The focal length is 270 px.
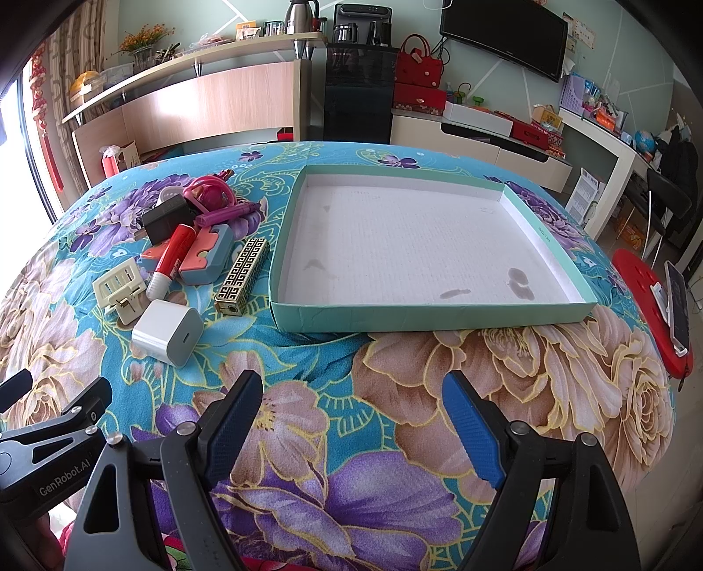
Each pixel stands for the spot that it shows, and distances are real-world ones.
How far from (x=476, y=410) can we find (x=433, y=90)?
1624 millimetres

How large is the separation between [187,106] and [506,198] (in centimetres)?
165.2

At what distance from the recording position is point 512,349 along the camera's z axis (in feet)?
0.594

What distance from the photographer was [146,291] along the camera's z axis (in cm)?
18.6

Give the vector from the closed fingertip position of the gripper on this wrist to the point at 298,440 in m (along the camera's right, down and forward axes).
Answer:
(-0.031, 0.042, 0.008)

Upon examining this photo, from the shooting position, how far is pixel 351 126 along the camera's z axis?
3.664ft

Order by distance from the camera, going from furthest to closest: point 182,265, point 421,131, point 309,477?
1. point 421,131
2. point 182,265
3. point 309,477

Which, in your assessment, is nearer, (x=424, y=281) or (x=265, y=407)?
(x=265, y=407)

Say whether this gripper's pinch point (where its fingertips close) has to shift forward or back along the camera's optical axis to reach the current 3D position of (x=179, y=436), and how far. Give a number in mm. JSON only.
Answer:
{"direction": "back", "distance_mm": 67}

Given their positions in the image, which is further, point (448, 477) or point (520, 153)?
point (520, 153)

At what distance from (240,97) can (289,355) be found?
1.532 metres

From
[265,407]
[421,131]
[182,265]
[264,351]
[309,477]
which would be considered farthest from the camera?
[421,131]

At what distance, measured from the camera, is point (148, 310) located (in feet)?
0.524

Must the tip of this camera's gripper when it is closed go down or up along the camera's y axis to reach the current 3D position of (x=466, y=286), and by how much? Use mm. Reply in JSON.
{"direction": "up", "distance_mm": 50}

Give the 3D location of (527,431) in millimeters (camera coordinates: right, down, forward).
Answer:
(57, 41, 65)

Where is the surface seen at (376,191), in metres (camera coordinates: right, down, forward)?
(0.033, -0.141, 0.322)

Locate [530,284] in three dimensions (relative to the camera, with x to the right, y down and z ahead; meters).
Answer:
(0.183, -0.018, 0.229)

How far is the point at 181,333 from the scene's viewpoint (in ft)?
0.513

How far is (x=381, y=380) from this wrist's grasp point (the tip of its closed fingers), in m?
0.043

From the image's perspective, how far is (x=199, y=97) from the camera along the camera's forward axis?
0.990 meters

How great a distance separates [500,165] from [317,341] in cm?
164.5

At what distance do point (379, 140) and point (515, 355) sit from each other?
131.4cm

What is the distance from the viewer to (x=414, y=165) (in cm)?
39.0

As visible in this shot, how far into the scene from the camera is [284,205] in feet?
0.983

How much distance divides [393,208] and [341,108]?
1104 millimetres

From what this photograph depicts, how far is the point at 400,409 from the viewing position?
0.501 ft

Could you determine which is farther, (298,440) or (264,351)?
(264,351)
